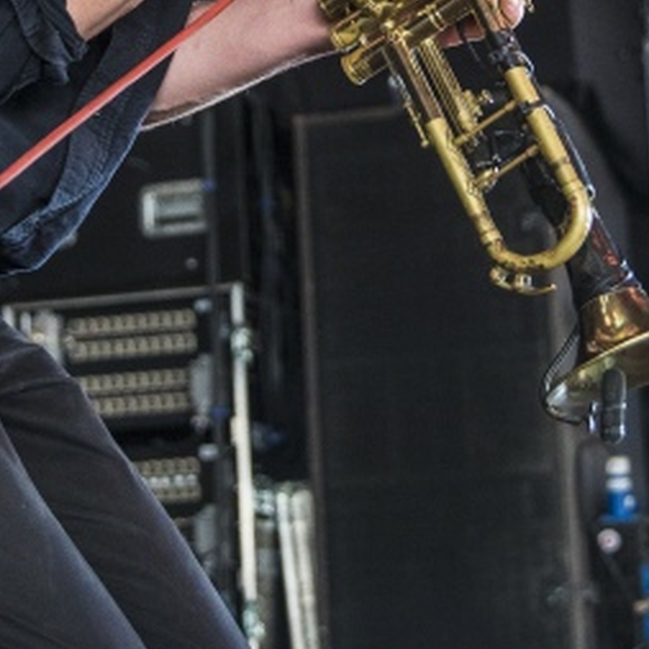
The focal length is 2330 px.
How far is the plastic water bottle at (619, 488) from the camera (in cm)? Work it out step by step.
Edge pixels: (620, 454), (620, 523)
Real size ≈ 14.6 cm
Size in pixels = 523 - 454 = 69 px
Depth = focal length * real size / size in pixels = 2330 * 14.6 / 69 = 493.0 cm
